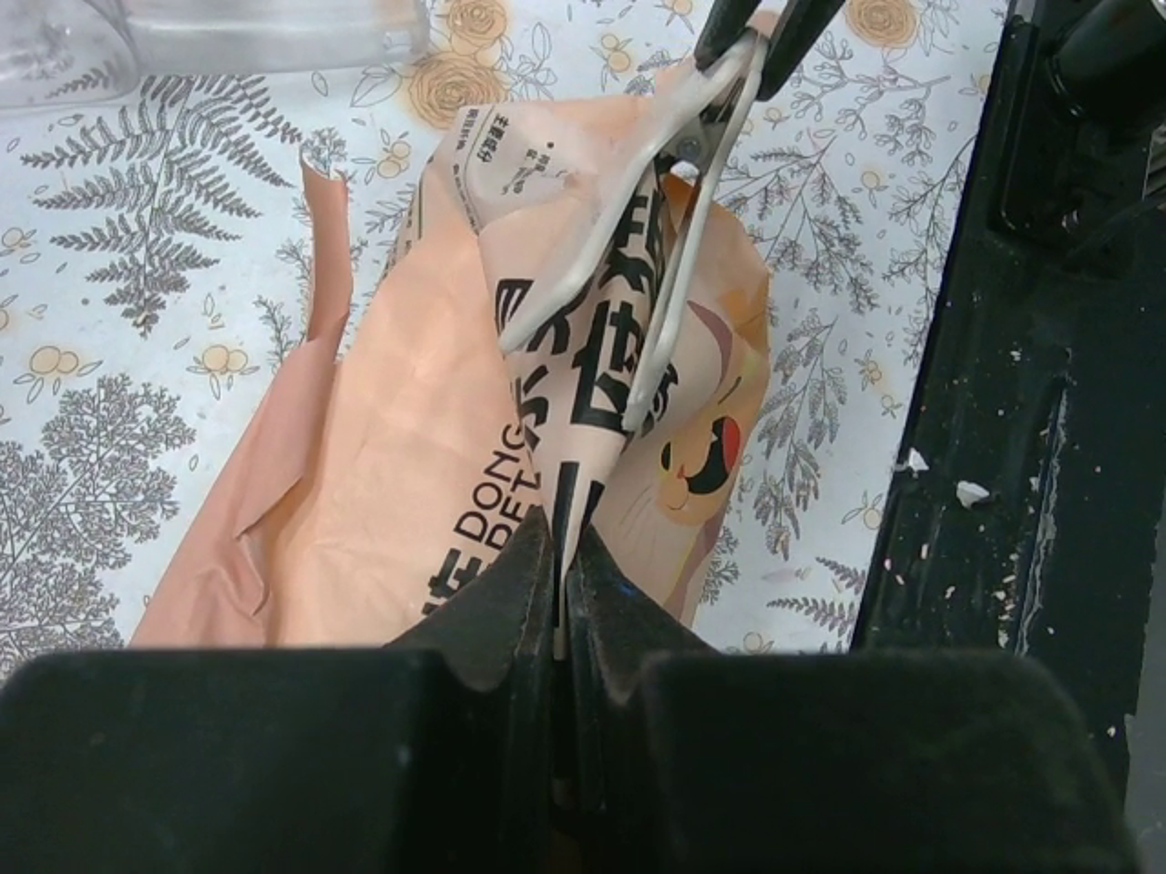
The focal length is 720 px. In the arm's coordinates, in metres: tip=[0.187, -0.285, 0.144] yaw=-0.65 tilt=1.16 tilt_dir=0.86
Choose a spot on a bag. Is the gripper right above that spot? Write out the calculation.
Bag: pixel (387, 468)
Going straight down, the gripper lands at: (562, 530)
Offset right in the picture ≈ -0.037 m
Offset up in the picture ≈ 0.012 m
Picture right, in the arm's axes = (cos(yaw), sin(yaw)) = (cos(-0.65), sin(-0.65)) = (0.796, -0.605)
Picture up, in the arm's axes = (-sin(yaw), cos(yaw)) = (0.605, 0.796)
Move = offset right × picture right + offset up × picture up = -0.037 × (0.796, -0.605) + 0.012 × (0.605, 0.796) = (-0.022, 0.032) m
Target = tip + move = (0.187, -0.285) + (-0.022, 0.032) = (0.165, -0.253) m
Length of the move = √((-0.022)² + 0.032²) = 0.039 m
Lined up (within 0.02 m)? 0.039 ≥ 0.02, so no
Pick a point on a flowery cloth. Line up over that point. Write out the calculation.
Flowery cloth: pixel (155, 264)
Going straight down, the gripper lands at: (562, 530)
Offset right in the picture ≈ -0.145 m
Offset up in the picture ≈ 0.117 m
Picture right, in the arm's axes = (cos(yaw), sin(yaw)) = (cos(-0.65), sin(-0.65)) = (0.796, -0.605)
Picture up, in the arm's axes = (-sin(yaw), cos(yaw)) = (0.605, 0.796)
Move = offset right × picture right + offset up × picture up = -0.145 × (0.796, -0.605) + 0.117 × (0.605, 0.796) = (-0.045, 0.181) m
Target = tip + move = (0.187, -0.285) + (-0.045, 0.181) = (0.142, -0.104) m
Length of the move = √((-0.045)² + 0.181²) = 0.187 m
Lined up to begin with (within 0.02 m)? 0.187 ≥ 0.02, so no
